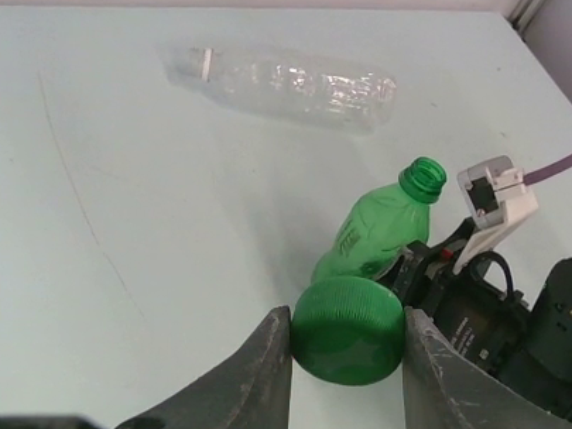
Question: Range to the point at column 452, row 291? (in centimetres) A rough figure will do. Format: JSON
Answer: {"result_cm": 36}

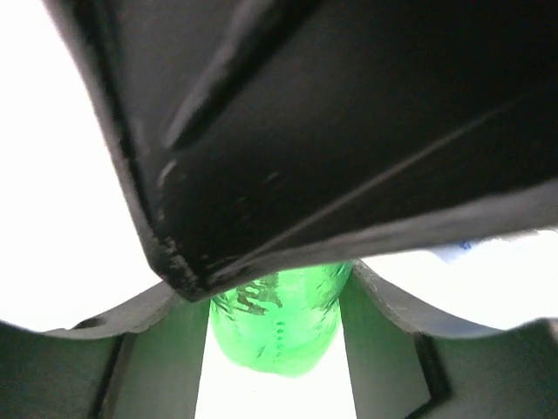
Question: Range to the point at column 515, row 319? (in centimetres) A rough figure will do. Format: JSON
Answer: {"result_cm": 29}

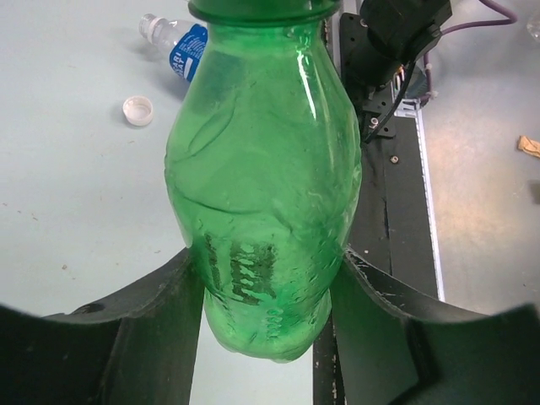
Question: Range to the point at column 300, row 261? (in centimetres) A rough figure will do. Format: JSON
Answer: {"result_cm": 10}

